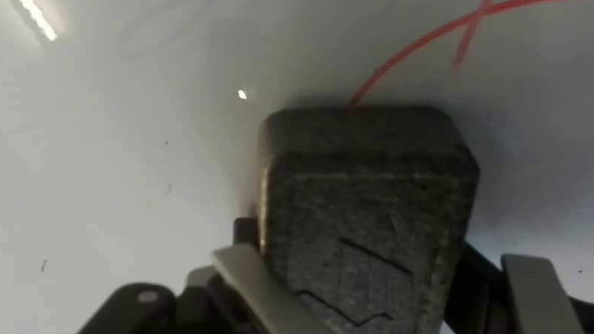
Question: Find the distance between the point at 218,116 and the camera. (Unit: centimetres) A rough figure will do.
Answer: 15cm

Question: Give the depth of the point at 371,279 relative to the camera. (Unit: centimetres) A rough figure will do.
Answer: 14cm

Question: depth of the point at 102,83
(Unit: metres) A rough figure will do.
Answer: 0.15m

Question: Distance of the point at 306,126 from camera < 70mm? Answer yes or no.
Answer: no

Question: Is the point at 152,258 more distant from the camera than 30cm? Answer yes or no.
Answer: no

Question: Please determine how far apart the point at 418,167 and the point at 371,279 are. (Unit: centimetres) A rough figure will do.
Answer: 3cm

